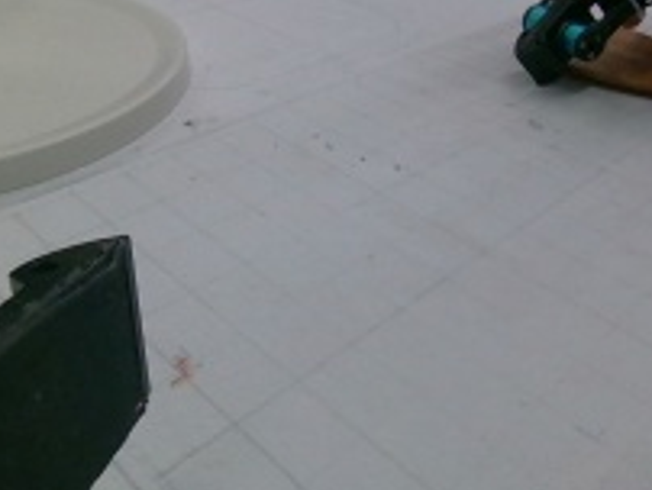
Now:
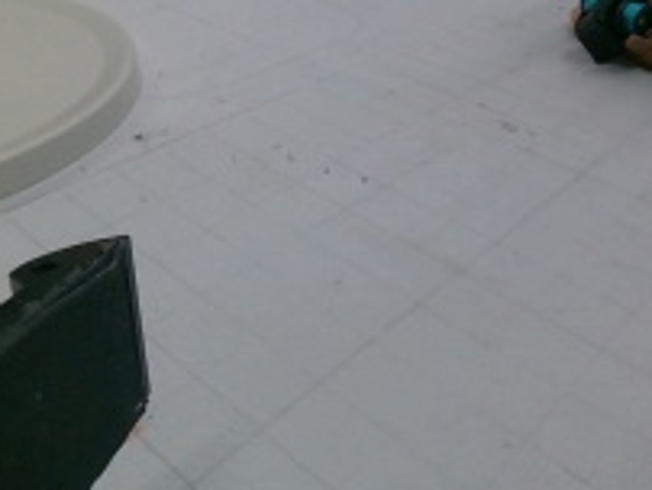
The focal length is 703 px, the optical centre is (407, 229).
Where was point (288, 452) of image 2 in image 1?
[323, 401]
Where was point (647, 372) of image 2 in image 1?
out of view
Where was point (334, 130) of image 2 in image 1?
[369, 122]
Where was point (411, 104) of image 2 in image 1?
[443, 101]
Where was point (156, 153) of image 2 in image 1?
[205, 138]
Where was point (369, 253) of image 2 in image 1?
[400, 232]
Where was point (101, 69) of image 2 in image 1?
[155, 60]
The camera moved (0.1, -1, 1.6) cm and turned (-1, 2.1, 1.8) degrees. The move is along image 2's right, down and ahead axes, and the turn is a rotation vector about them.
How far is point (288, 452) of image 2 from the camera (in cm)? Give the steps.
Match in image 1: (323, 401)
Lens distortion: small
Corrected for the turn = (323, 401) rotated by (1, -2.1, -1.8) degrees = (302, 392)
Disparity in y = 392 - 452 = -60 px
Pixels from centre = 392 - 229 = 163 px
Depth = (focal length · move down - pixels from centre · move ahead) / disparity = (703 · (-1) - 163 · 1.6) / (-60) = (-703 - 260.8) / (-60) = -963.8 / (-60) = 16.1 cm
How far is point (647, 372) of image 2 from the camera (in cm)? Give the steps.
Match in image 1: out of view, so can't triangulate
Depth ≈ 18.7 cm
